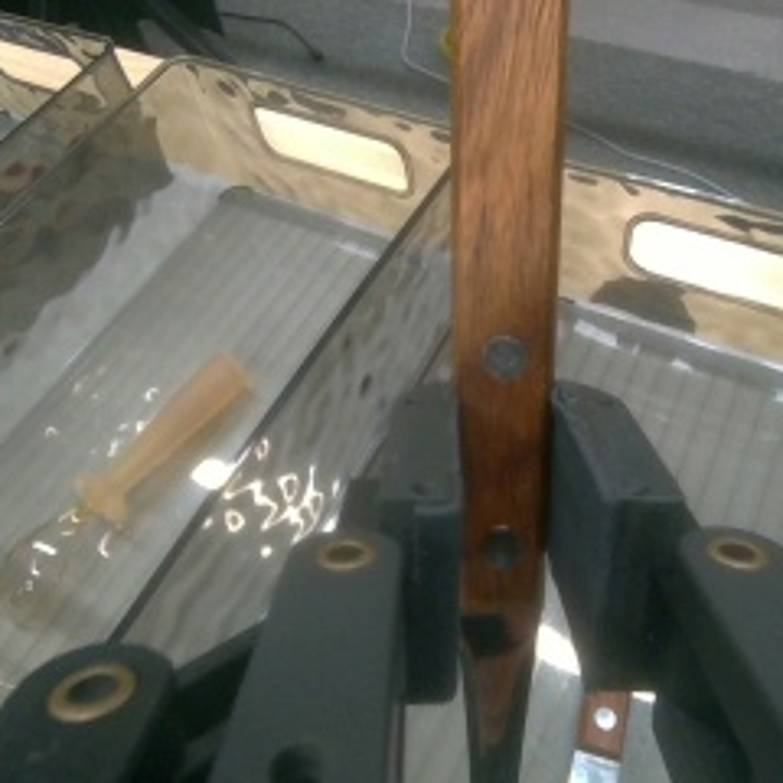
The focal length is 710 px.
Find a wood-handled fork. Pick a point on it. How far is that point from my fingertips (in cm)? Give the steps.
Where the fingertips would meet: pixel (495, 446), depth ≈ 11.2 cm
Wood-handled fork: pixel (507, 197), depth ≈ 8.3 cm
Ahead = object depth − fingertip depth = 8.3 − 11.2 = -2.9 cm
Right of the fingertips ≈ -0.1 cm
Down from the fingertips ≈ -3.1 cm
Distance = √(ahead² + right² + down²) = √((-2.9)² + (-0.1)² + (-3.1)²) = 4.2 cm
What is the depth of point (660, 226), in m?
0.26
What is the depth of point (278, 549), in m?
0.25
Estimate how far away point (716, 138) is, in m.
1.33
